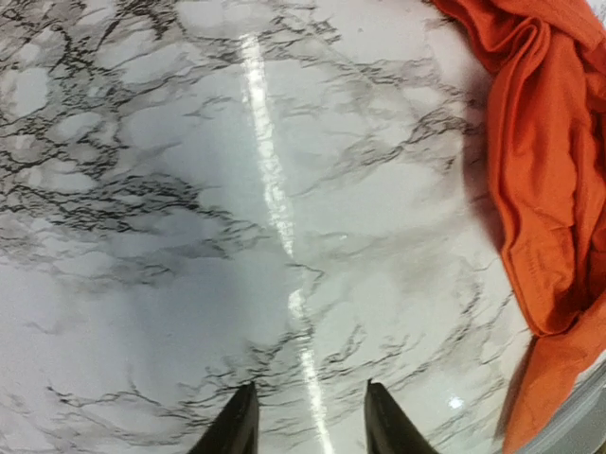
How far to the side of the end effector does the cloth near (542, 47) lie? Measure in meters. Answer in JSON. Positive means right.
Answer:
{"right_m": 0.122}
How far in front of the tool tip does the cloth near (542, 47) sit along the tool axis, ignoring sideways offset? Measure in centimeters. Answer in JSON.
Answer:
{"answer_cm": 8.6}
